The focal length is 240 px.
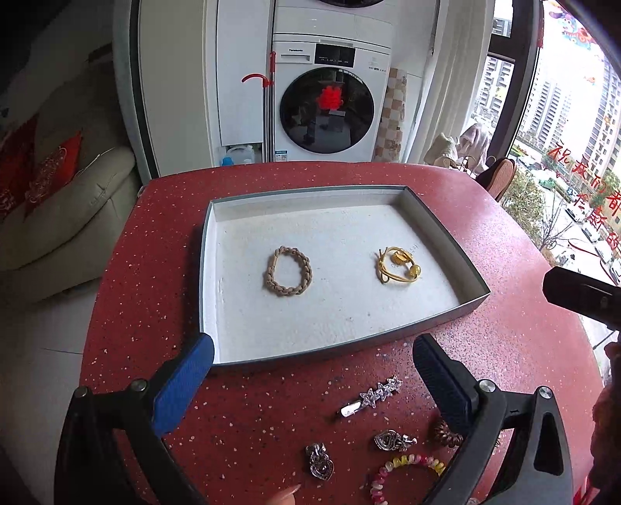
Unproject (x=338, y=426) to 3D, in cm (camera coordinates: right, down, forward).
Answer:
(1.9, 12.1, 15.0)

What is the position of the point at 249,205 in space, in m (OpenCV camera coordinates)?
(-0.081, -0.077, 0.293)

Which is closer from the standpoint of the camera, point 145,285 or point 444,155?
point 145,285

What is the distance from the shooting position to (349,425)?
5.94 inches

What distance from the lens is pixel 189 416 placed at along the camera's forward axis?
0.468 ft

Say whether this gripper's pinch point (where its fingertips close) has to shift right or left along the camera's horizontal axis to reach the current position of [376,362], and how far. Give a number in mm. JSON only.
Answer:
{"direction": "right", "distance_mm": 54}

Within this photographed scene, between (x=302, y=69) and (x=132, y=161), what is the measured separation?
87.2 cm

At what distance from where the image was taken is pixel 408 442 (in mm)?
138

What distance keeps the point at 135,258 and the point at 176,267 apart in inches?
2.86

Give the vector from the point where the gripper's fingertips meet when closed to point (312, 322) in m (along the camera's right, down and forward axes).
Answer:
(0.000, 0.015, 0.075)

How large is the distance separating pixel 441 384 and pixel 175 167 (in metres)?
1.097

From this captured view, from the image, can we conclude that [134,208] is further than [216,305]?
Yes

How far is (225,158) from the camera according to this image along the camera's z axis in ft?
3.539

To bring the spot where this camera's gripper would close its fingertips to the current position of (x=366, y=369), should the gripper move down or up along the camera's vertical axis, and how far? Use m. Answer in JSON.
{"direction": "down", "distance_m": 0.052}

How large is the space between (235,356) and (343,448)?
0.372 ft

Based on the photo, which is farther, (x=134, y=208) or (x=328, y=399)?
(x=134, y=208)

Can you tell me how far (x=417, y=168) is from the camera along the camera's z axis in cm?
46.1

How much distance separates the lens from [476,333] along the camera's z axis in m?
0.206

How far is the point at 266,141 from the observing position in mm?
976

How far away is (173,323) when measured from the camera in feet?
0.642

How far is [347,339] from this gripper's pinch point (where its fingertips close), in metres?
0.078

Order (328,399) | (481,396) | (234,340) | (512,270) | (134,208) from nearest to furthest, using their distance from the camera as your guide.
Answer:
(481,396), (328,399), (234,340), (512,270), (134,208)

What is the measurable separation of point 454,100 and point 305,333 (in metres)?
1.272

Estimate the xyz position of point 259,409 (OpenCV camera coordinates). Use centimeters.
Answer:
(-4.1, 10.9, 15.5)

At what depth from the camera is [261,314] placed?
0.208 metres

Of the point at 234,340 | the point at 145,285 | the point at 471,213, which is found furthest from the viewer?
the point at 471,213

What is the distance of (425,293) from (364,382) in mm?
117
